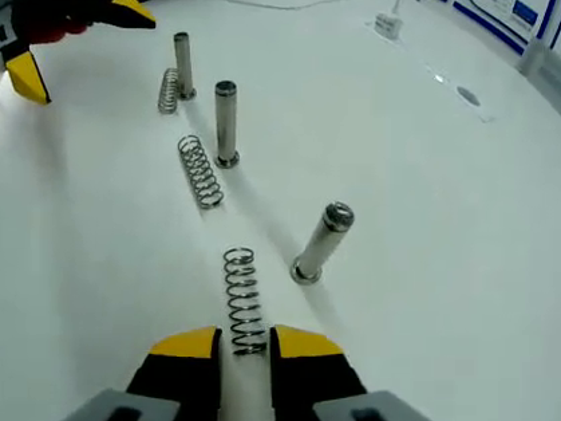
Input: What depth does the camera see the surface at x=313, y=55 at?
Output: around 28.7 cm
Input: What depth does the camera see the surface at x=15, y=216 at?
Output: around 13.2 cm
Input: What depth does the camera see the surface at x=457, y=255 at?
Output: around 16.8 cm
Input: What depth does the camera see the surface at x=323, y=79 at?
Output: around 25.8 cm
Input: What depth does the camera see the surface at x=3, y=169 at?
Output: around 14.8 cm
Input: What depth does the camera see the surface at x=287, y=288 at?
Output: around 14.2 cm
